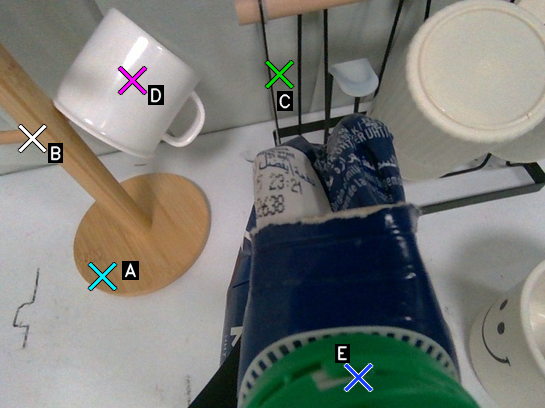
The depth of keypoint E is 5.1 cm.
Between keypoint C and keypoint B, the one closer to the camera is keypoint B.
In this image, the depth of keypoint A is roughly 29.0 cm.
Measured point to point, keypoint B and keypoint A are 13.5 cm apart.
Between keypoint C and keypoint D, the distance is 15.6 cm.
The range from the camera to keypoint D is 19.6 cm.
